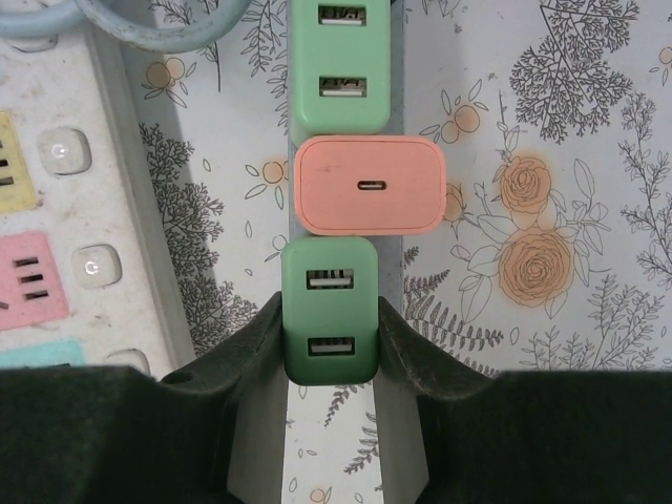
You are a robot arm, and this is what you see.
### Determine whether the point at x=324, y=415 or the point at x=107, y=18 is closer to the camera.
The point at x=107, y=18.

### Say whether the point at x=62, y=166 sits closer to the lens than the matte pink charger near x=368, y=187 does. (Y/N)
N.

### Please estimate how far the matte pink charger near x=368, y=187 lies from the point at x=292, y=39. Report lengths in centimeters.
4.3 centimetres.

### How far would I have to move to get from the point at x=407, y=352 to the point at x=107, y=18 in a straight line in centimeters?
13.6 centimetres.

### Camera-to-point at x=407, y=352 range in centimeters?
9.2 centimetres.

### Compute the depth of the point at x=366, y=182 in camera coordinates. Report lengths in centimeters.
11.0 centimetres.

